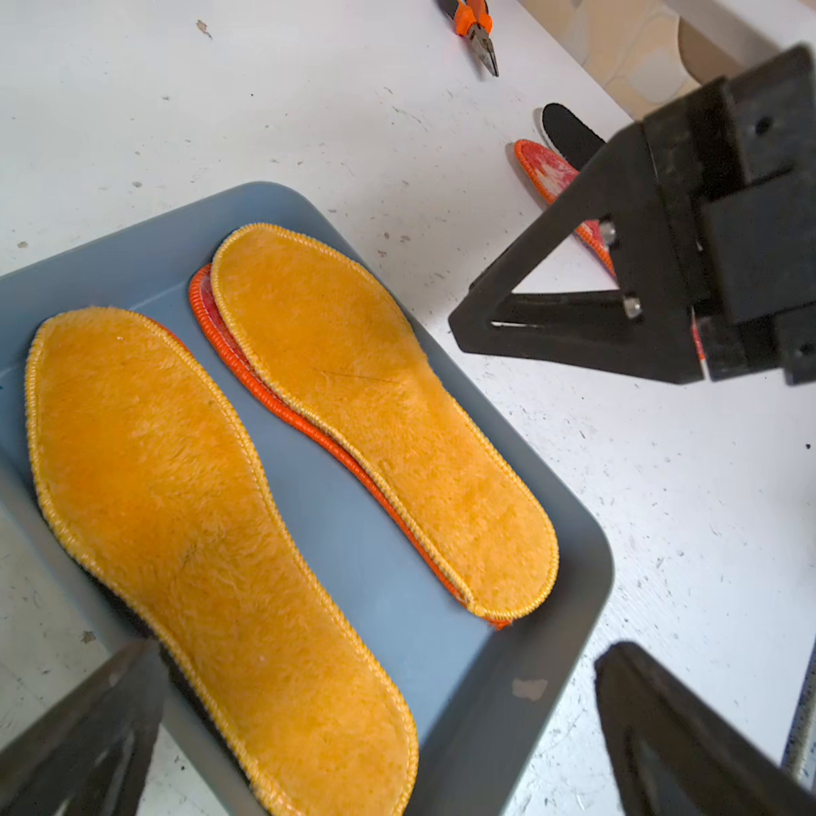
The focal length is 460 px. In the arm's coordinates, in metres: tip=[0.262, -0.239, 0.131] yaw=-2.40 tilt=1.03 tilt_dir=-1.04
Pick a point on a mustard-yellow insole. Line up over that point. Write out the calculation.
Mustard-yellow insole: pixel (319, 327)
Going straight down, the gripper lands at: (299, 673)
Error right in the image ≈ -0.005 m, ignoring height (the point only appears right of the landing spot because of the viewpoint)
Error up in the image ≈ 0.150 m
Image right, in the arm's axes = (cos(yaw), sin(yaw)) = (cos(-2.40), sin(-2.40)) = (-0.737, -0.675)
Image up, in the arm's axes = (-sin(yaw), cos(yaw)) = (0.675, -0.737)
Move = error right × image right + error up × image up = -0.005 × (-0.737, -0.675) + 0.150 × (0.675, -0.737) = (0.105, -0.107) m
Target = tip + move = (0.262, -0.239) + (0.105, -0.107) = (0.367, -0.346) m
Distance to move = √(0.105² + (-0.107)²) = 0.150 m
Lined up before moving (within 0.02 m)? 0.150 ≥ 0.02, so no
